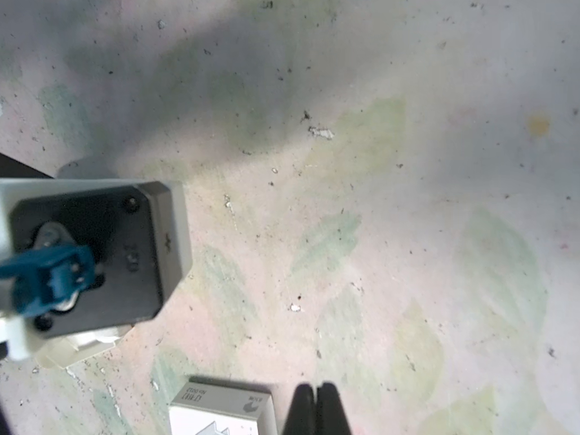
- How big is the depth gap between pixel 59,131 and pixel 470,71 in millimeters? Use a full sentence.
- The distance from the camera to pixel 59,131 minus the distance to pixel 470,71 comes out to 103 millimetres.
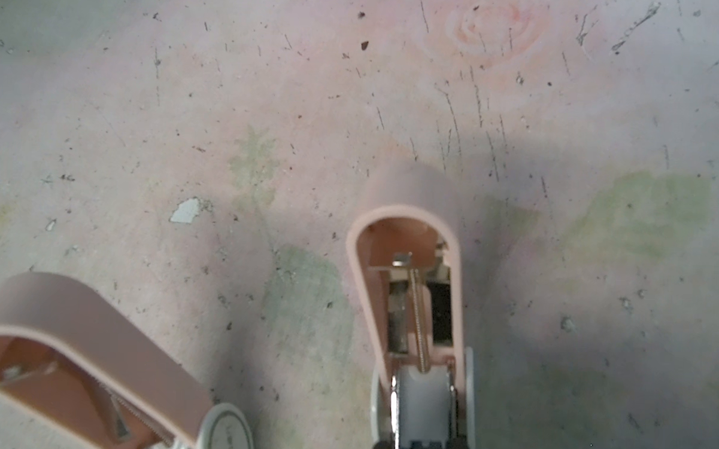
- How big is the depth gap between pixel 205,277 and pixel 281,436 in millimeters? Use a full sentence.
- The distance from the camera to pixel 205,277 minus the distance to pixel 281,436 comes out to 25 millimetres.
